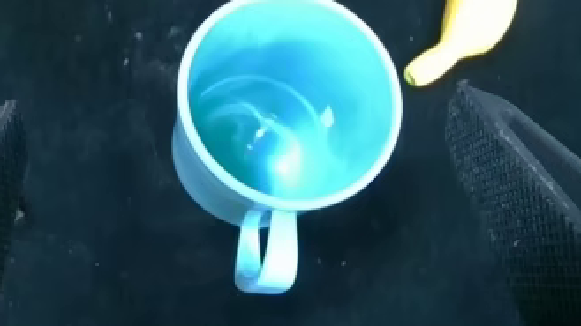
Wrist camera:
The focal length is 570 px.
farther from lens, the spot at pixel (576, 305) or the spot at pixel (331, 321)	the spot at pixel (331, 321)
